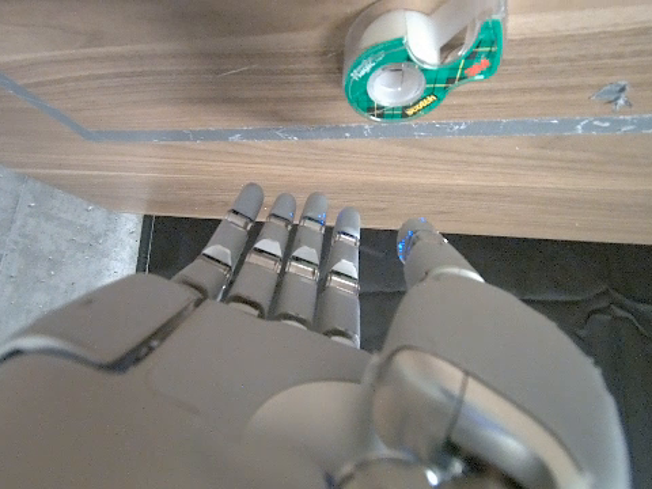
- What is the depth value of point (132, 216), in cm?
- Approximately 59.9 cm.
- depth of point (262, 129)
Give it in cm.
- Its depth is about 25.2 cm.
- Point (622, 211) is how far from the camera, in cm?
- Around 33.0 cm.
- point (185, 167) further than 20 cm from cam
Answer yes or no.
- yes
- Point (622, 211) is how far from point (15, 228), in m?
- Straight line: 0.755 m.
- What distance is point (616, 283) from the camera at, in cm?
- It's about 44.0 cm away.
